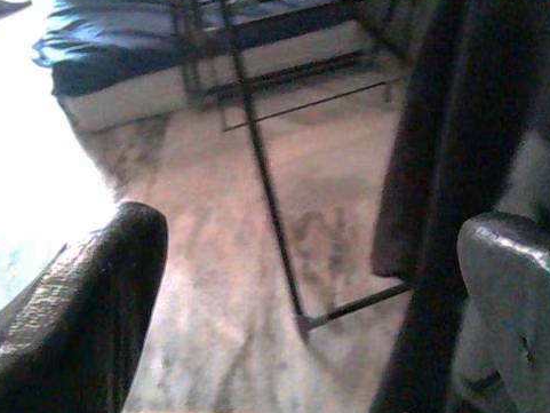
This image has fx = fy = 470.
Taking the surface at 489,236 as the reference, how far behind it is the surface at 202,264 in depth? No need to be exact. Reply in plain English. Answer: About 0.78 m.
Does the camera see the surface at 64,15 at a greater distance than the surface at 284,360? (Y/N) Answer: Y
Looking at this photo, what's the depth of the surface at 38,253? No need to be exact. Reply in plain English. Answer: 0.91 m, roughly.
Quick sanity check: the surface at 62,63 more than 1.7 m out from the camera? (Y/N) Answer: N
